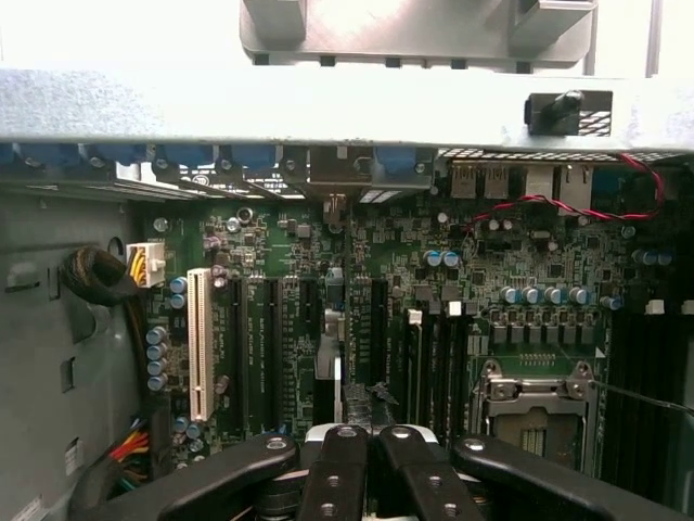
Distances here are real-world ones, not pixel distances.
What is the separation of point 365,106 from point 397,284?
0.163 metres

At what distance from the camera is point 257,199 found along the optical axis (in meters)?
0.243

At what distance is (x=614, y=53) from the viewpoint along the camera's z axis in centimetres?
26.1

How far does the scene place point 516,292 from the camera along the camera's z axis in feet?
0.801

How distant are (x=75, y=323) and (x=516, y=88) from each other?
0.203 m

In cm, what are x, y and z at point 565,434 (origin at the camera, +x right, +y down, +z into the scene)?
(13.3, 10.2, 25.6)

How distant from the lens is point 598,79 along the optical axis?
3.73 inches

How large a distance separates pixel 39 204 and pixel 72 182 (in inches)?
1.83

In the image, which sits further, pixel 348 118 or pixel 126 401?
pixel 126 401

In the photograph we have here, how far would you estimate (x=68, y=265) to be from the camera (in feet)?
0.604

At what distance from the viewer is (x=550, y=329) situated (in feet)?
0.809

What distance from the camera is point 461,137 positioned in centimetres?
9.4

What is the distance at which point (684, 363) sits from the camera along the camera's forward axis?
0.254 m

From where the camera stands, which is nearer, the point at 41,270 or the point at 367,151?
the point at 367,151

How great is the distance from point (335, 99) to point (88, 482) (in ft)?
0.673

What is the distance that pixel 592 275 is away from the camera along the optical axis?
0.817 ft

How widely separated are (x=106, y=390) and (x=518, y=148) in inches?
8.88

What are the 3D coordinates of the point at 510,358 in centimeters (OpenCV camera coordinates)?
(9.7, 5.5, 25.3)

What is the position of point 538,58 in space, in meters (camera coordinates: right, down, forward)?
(0.116, -0.125, 0.255)

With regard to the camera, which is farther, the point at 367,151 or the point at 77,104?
the point at 367,151

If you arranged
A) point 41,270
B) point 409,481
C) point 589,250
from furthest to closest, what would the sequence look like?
point 589,250, point 41,270, point 409,481

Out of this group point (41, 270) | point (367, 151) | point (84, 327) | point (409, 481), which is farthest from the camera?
point (84, 327)
